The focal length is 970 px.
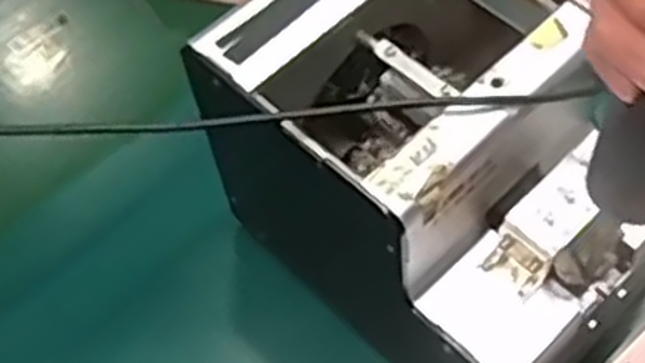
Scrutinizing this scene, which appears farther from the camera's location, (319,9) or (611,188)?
(319,9)

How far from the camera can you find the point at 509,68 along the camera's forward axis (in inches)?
14.69

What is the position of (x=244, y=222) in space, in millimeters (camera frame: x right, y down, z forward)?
(-40, 21, 503)

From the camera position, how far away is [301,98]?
411 mm

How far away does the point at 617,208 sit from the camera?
336 mm

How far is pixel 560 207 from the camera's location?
386 millimetres

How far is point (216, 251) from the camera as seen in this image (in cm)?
49.9

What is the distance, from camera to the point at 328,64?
0.416 meters

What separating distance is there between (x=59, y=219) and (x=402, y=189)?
0.259m

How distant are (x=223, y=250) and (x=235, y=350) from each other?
0.053 m

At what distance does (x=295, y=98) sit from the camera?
16.14 inches

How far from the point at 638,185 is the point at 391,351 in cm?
18.3

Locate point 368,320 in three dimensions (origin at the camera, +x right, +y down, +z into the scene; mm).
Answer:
(23, 69, 480)

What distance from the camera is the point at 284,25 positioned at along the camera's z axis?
0.399 metres

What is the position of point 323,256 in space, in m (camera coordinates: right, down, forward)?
(0.001, 0.038, 0.492)

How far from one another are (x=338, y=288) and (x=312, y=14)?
151mm

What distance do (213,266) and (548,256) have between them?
0.186 metres

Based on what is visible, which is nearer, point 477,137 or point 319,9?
point 477,137

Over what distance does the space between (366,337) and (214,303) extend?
7.8cm

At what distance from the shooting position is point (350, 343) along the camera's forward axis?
1.559ft
